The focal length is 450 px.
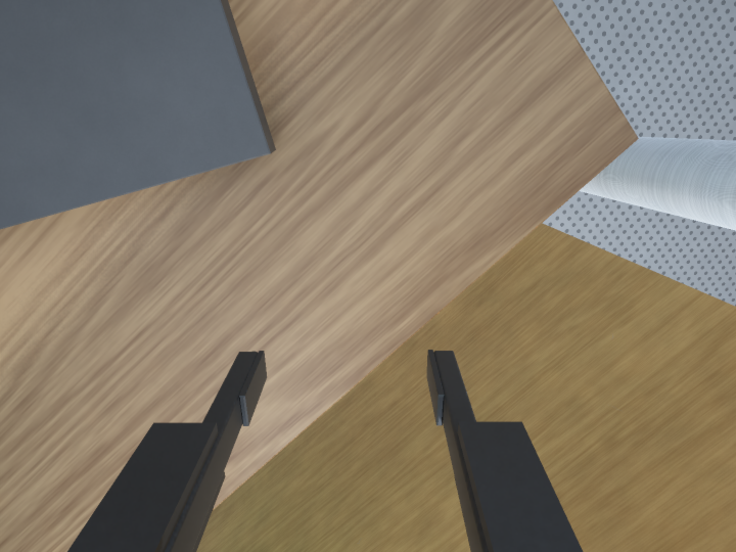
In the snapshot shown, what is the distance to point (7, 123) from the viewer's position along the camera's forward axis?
0.233 meters

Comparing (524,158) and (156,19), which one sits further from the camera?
(524,158)

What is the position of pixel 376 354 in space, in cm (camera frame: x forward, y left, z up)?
(35.3, -0.7, -6.2)

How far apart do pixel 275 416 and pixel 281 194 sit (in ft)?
0.586

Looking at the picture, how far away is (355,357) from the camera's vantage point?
0.352 metres

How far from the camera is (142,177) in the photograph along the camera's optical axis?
25.0 cm

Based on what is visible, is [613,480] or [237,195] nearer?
[237,195]

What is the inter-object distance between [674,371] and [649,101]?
84.0 centimetres

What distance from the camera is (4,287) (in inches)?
11.89

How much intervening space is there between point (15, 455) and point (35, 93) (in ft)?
0.907

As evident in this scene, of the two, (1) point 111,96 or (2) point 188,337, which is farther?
(2) point 188,337

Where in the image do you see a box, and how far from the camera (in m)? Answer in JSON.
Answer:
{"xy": [119, 100], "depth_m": 0.236}

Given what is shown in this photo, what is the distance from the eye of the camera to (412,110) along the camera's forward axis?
29.7cm

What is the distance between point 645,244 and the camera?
1124 millimetres

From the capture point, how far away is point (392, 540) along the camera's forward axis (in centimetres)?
51.1

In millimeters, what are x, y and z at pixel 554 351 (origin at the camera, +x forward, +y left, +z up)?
(540, -226, -91)

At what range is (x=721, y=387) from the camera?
0.377m

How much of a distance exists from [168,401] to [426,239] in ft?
0.765
